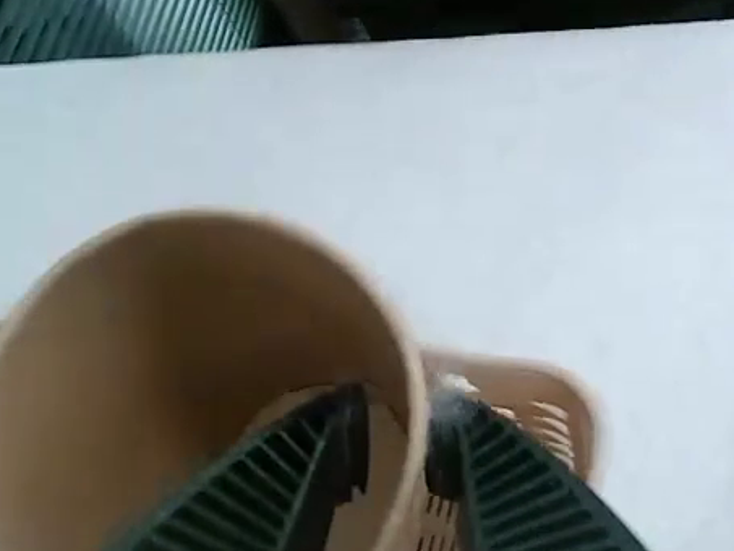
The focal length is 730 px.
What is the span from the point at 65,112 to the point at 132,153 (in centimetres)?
6.9

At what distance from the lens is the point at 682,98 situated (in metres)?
0.376

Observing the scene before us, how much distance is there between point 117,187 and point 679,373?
1.118 feet

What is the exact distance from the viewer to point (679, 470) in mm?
312

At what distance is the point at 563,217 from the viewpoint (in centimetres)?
37.2

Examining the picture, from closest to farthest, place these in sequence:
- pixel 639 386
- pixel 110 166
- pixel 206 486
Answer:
pixel 206 486 < pixel 639 386 < pixel 110 166

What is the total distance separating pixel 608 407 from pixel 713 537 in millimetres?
66

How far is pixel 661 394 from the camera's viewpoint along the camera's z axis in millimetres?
327

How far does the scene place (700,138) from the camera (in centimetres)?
36.5

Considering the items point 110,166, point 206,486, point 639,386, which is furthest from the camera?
point 110,166

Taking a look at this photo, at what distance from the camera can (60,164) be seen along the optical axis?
485 mm

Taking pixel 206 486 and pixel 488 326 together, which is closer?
pixel 206 486

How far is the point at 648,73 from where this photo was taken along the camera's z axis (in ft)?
1.265

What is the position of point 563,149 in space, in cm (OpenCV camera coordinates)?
(10.3, -6.6, 38.5)

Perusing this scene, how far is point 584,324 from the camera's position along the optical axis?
1.148ft

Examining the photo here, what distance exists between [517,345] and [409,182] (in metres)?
0.111

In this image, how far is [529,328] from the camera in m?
0.358

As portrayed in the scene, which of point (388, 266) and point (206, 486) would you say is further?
point (388, 266)

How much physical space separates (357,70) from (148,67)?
14.9 centimetres

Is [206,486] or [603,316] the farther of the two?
[603,316]

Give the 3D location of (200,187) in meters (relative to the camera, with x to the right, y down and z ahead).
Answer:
(-0.101, -0.053, 0.446)

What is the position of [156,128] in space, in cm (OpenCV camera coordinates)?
(-13.4, -9.3, 47.2)

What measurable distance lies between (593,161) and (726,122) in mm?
66
